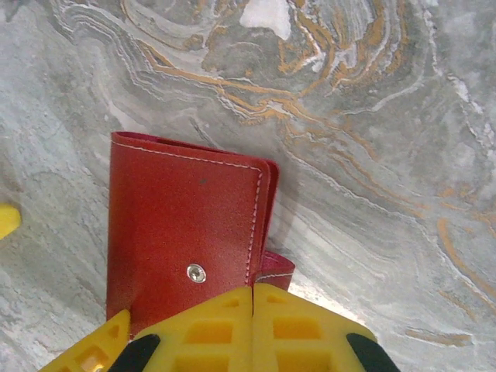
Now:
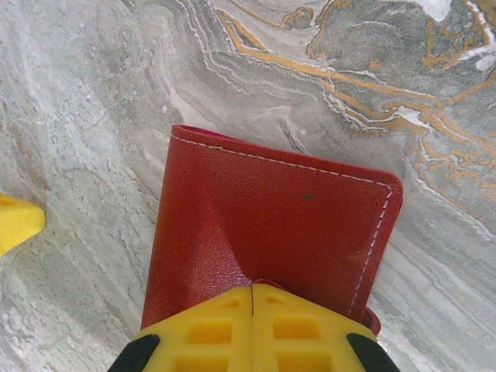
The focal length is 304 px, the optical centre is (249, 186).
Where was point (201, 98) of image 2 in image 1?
[132, 107]
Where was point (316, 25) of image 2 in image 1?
[206, 46]
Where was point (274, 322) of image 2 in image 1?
on the gripper
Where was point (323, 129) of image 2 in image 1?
[221, 122]
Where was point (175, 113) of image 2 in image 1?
[114, 120]
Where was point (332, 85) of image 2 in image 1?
[222, 89]
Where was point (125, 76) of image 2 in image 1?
[73, 94]
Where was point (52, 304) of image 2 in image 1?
[34, 287]
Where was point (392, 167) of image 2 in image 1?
[270, 145]
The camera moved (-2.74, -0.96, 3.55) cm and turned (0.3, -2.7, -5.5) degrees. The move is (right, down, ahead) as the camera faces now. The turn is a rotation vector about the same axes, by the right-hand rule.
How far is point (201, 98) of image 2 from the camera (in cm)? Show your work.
Match in image 1: (132, 107)
Lens distortion: small
Corrected for the turn = (132, 107) rotated by (-0.3, 2.7, 5.5) degrees = (156, 100)
Parallax in x = 156 − 201 = -45 px
Pixels from centre = 156 − 249 = -93 px
Depth = (focal length × move right − pixels from centre × move ahead) ÷ parallax = (304 × (-2.74) − (-93) × 3.55) ÷ (-45) = (-832.96 − (-330.15)) ÷ (-45) = -502.81 ÷ (-45) = 11.2 cm
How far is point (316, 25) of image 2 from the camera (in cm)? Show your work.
Match in image 1: (206, 46)
Lens distortion: small
Corrected for the turn = (206, 46) rotated by (-0.3, 2.7, 5.5) degrees = (234, 46)
Parallax in x = 234 − 316 = -82 px
Pixels from centre = 234 − 249 = -15 px
Depth = (focal length × move right − pixels from centre × move ahead) ÷ parallax = (304 × (-2.74) − (-15) × 3.55) ÷ (-82) = (-832.96 − (-53.25)) ÷ (-82) = -779.71 ÷ (-82) = 9.5 cm
